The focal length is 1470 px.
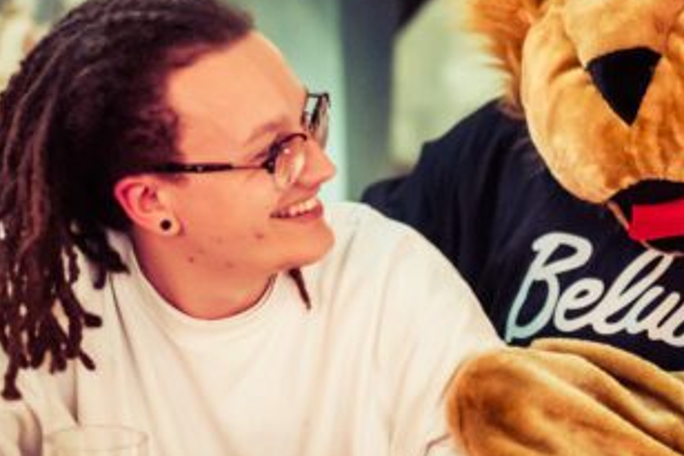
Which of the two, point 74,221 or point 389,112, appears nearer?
point 74,221

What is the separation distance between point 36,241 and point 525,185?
64 centimetres

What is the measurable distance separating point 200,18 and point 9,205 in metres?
0.31

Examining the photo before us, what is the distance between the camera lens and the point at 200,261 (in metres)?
1.69

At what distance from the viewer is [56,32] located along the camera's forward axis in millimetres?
1765

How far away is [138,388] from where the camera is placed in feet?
5.65

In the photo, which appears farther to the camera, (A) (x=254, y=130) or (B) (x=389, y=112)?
(B) (x=389, y=112)

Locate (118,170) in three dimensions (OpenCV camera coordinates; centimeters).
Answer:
(-25, -7, 169)

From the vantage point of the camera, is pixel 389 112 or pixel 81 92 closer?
pixel 81 92

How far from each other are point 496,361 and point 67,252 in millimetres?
514

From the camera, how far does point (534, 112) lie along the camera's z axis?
1.72 metres

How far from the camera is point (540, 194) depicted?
1.90 meters

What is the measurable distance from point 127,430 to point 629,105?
25.3 inches

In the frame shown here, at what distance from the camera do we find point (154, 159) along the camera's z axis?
65.2 inches

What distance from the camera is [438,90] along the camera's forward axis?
5971 mm

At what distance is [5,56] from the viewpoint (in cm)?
350

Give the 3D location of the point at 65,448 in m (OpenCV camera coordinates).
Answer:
(-0.27, 0.21, 1.45)

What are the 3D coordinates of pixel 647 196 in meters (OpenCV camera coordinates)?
(0.35, -0.04, 1.65)

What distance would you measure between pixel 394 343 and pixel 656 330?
310mm

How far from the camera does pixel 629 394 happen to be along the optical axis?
1.56m

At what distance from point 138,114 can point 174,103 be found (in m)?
0.04
